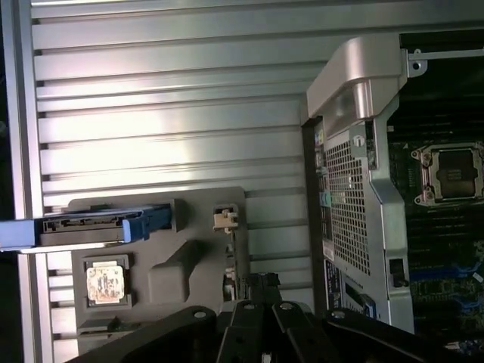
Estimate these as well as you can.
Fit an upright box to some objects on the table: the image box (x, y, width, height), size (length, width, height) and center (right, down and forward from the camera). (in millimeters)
silver computer case: [307, 34, 107, 298]; [230, 46, 167]; [103, 15, 290] mm

